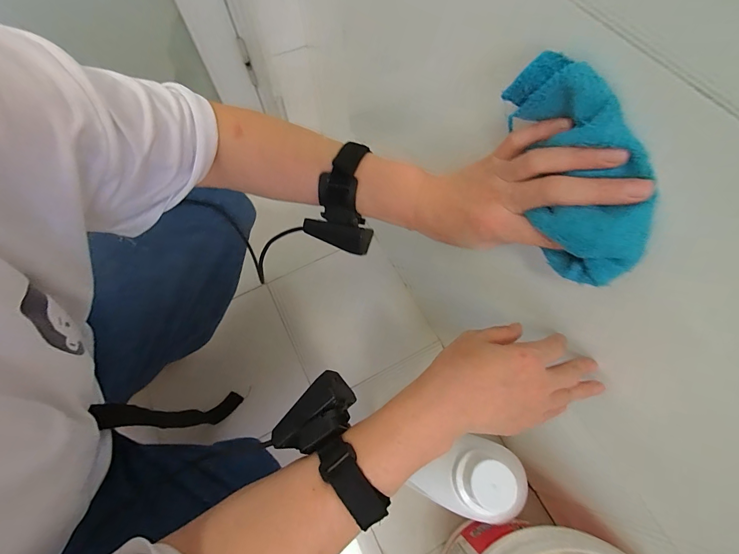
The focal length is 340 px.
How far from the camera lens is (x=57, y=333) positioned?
23.3 cm

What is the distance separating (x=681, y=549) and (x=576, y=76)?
426 millimetres

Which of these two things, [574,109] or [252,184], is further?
[252,184]

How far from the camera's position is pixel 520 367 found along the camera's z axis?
25.6 centimetres

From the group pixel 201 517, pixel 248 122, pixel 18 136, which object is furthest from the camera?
pixel 248 122

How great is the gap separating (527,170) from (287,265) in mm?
636

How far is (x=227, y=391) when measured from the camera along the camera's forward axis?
668 mm

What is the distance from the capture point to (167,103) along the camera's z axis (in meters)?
0.27

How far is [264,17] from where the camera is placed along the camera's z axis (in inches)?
24.56

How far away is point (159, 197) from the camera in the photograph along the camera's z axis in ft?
0.97

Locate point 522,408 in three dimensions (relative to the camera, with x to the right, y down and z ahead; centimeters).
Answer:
(11.8, 10.2, 26.0)

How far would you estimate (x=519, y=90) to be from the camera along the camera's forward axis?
0.732ft

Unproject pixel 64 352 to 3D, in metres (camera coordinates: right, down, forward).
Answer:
(-0.214, 0.053, 0.237)

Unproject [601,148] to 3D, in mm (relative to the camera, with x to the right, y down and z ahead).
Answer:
(139, -77, 201)

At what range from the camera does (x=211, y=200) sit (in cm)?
48.6

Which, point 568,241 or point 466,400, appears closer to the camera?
point 568,241

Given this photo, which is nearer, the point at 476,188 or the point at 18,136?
the point at 18,136

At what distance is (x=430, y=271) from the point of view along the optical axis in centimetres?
74.4

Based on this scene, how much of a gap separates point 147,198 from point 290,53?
0.55 m

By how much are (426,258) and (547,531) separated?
0.50 meters

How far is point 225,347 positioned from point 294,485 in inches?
21.19

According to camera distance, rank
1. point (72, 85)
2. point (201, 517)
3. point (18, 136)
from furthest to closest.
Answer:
1. point (201, 517)
2. point (72, 85)
3. point (18, 136)

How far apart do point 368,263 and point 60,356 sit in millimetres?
591
